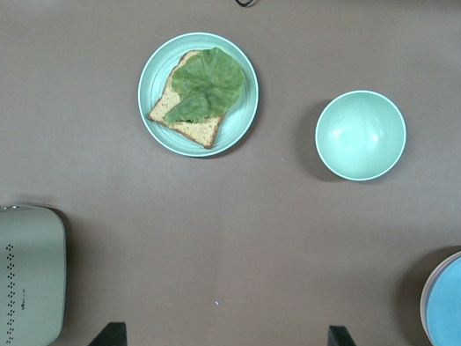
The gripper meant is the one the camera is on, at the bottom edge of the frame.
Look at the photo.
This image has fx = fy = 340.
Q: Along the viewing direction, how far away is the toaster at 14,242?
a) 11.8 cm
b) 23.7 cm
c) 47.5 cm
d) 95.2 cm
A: c)
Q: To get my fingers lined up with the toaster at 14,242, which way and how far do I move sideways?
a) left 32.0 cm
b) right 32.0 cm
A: a)
